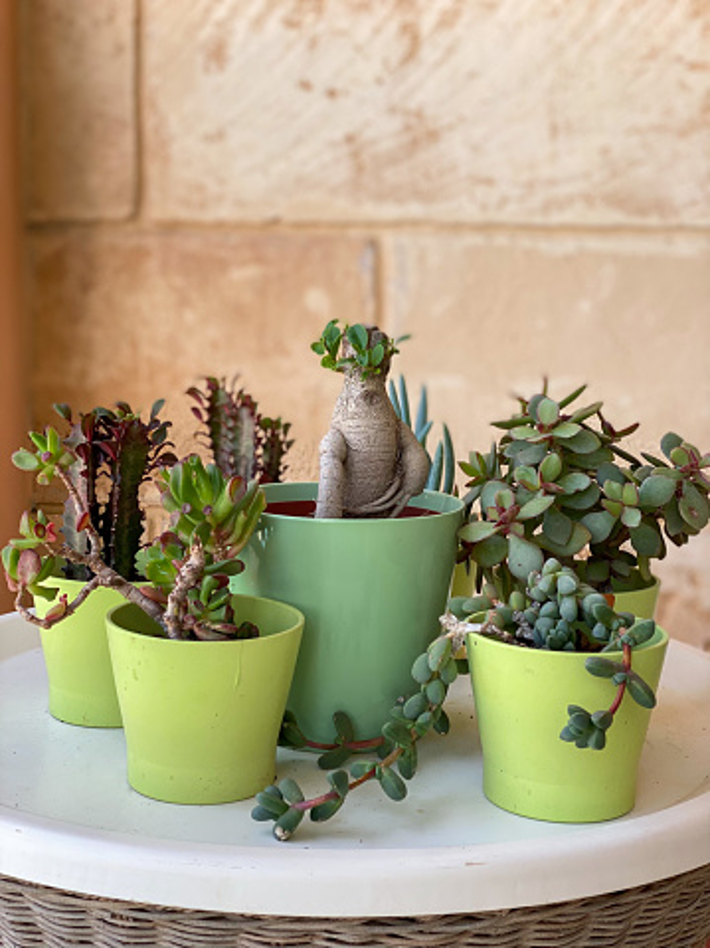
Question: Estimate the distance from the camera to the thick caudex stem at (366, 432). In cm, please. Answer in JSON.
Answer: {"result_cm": 113.5}

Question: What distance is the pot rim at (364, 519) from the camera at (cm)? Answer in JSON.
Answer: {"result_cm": 112.0}

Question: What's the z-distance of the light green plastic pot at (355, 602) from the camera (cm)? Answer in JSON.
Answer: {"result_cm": 111.0}

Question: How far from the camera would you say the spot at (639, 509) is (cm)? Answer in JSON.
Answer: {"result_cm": 114.9}

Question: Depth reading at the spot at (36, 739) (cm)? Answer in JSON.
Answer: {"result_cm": 116.1}

